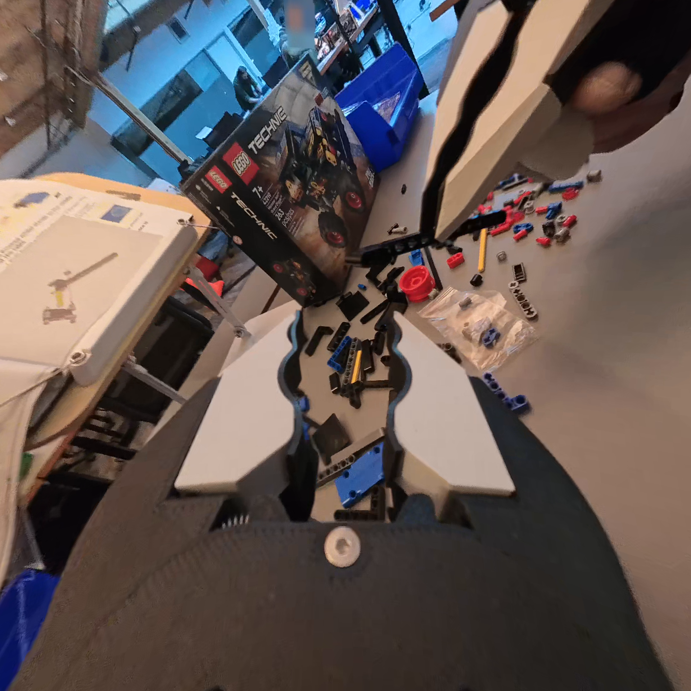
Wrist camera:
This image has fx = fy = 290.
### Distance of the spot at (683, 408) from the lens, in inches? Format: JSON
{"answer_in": 5}

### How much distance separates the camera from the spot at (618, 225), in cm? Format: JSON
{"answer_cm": 20}

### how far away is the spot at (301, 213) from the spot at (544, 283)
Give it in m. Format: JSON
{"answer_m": 0.25}

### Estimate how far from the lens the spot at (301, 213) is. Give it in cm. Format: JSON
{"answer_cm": 33}

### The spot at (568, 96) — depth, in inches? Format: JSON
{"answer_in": 4}

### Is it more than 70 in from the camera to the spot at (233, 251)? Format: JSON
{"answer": true}

